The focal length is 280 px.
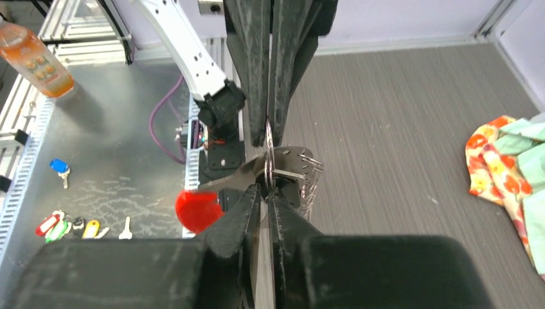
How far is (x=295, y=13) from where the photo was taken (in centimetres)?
10.7

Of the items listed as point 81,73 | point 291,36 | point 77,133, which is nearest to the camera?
point 291,36

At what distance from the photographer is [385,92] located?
686mm

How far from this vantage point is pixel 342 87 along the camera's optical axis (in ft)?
2.279

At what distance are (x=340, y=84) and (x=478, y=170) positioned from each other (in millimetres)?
354

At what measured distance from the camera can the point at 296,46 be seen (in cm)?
11.1

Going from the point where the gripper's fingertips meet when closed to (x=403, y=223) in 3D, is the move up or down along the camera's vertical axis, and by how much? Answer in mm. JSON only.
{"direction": "down", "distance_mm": 109}

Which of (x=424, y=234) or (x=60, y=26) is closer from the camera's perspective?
(x=424, y=234)

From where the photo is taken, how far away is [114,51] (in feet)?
2.516

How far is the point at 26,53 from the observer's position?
0.577 meters

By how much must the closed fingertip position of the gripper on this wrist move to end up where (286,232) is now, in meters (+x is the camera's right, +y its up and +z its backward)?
(0.008, -0.004, 0.065)

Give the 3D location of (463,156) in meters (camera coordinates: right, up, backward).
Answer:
(0.423, 0.003, -0.600)

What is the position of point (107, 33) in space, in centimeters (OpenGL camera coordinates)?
(-47.0, 36.3, -80.1)

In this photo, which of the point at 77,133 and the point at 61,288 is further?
the point at 77,133

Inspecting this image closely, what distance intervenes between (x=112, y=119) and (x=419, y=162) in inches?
27.87

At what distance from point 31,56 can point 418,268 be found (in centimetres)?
79.6

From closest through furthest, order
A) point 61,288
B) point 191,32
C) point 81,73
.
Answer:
point 61,288 → point 191,32 → point 81,73

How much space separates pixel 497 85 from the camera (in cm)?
69.0

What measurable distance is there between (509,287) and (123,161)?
0.783 meters

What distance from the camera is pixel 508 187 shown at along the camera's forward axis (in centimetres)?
52.7

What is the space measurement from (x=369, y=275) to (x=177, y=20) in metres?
0.486

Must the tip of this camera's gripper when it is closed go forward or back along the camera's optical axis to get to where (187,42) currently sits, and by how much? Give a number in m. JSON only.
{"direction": "forward", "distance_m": 0.301}

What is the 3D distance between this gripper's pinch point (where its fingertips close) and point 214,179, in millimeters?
436

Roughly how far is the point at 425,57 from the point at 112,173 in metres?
0.826

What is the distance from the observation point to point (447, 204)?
552 millimetres

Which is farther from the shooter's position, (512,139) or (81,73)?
(81,73)

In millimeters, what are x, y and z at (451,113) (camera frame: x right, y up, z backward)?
(433, 105, -654)
